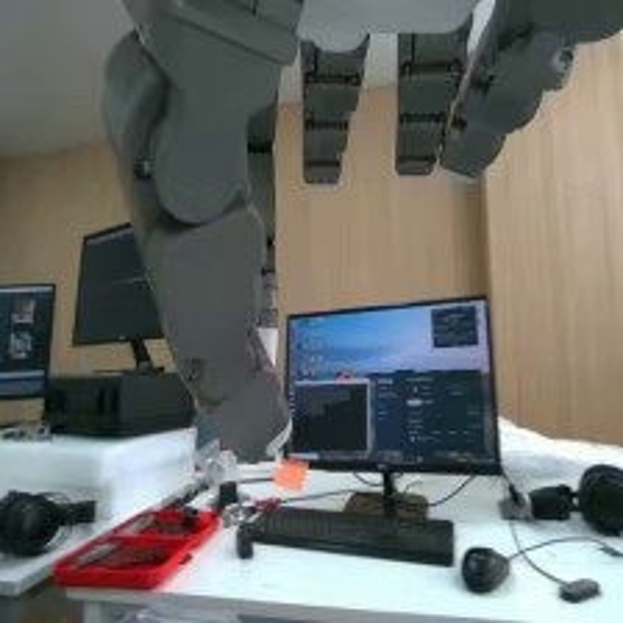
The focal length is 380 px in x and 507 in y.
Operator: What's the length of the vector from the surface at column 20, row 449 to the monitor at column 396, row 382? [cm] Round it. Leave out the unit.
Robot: 102
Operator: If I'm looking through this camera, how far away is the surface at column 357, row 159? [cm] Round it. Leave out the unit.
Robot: 284
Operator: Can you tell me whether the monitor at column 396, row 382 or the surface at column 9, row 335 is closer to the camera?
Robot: monitor at column 396, row 382
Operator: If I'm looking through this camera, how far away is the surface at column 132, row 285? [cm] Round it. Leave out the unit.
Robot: 128
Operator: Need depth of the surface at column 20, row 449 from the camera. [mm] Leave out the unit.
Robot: 1030
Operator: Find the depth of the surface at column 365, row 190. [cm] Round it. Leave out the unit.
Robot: 281
